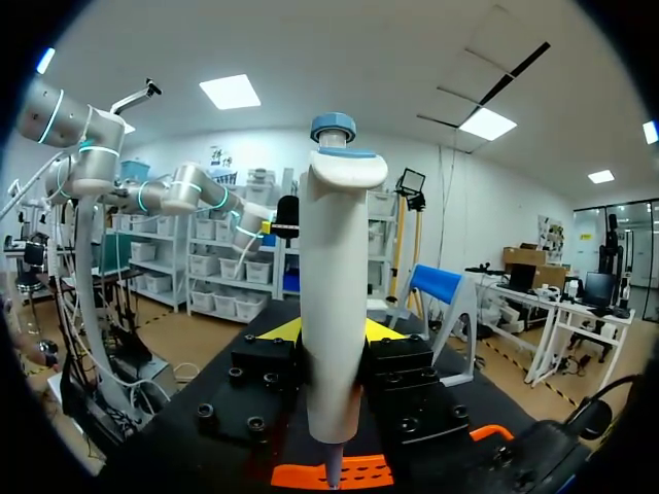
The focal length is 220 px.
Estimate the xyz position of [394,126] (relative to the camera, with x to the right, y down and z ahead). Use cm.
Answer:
(79.4, -150.3, 248.6)

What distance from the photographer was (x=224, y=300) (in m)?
2.130

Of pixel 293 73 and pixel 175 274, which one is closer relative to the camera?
pixel 293 73

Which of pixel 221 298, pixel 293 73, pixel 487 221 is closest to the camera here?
pixel 293 73

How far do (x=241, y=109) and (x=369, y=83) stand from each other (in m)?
1.611

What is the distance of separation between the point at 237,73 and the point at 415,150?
97.60 inches

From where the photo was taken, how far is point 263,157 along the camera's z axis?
8.934ft

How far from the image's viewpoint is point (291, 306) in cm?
98.2

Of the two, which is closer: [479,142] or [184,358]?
[184,358]

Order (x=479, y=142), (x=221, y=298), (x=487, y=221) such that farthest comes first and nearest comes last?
1. (x=487, y=221)
2. (x=479, y=142)
3. (x=221, y=298)

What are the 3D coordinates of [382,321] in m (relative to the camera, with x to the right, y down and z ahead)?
(0.200, 0.334, 0.843)

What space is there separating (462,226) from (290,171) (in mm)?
2443

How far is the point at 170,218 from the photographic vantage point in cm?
216.4

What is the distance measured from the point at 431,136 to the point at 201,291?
3702mm

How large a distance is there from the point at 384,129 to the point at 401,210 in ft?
4.321

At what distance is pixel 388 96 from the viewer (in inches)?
74.02

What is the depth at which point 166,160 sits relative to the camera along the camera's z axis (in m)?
2.693

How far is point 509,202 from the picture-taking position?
2777mm

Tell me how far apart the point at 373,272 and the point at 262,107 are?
2.517 metres

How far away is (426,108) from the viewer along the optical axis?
196.7 cm

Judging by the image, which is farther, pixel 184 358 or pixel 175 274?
pixel 175 274

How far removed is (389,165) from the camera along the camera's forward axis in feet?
9.004

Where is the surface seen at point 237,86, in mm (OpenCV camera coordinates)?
(-1033, -1644, 1719)
